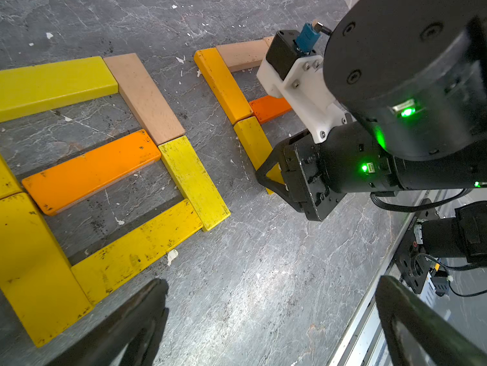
[request] How wide does the yellow bar at 102,273 measure?
[reply] 29 mm
[request] Please work out how wide the orange block at 65,184 is.
[reply] 30 mm
[request] How far is the orange block at 65,184 away from the yellow bar at 102,273?
[reply] 67 mm
[request] Report the depth value at the orange block at 65,184.
[reply] 161 mm
